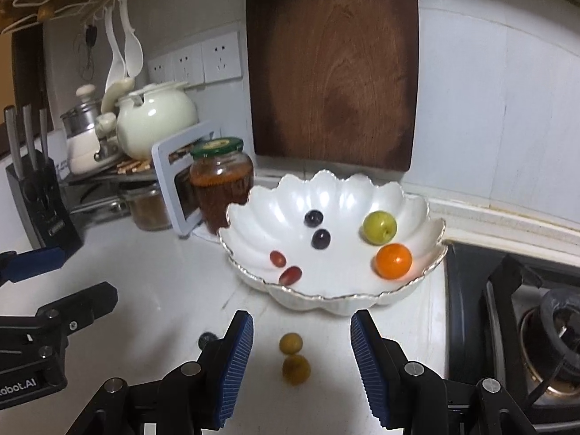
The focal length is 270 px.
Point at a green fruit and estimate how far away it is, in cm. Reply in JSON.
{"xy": [380, 225], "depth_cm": 35.9}
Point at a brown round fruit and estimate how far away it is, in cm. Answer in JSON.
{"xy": [296, 367], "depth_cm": 22.3}
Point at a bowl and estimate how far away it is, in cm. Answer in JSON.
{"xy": [338, 281], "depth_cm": 32.8}
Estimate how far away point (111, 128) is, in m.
0.31
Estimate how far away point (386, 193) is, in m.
0.42
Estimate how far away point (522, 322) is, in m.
0.23
